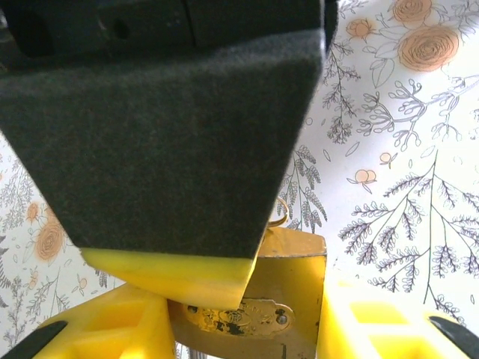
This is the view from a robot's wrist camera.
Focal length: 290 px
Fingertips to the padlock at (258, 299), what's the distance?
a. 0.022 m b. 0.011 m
a
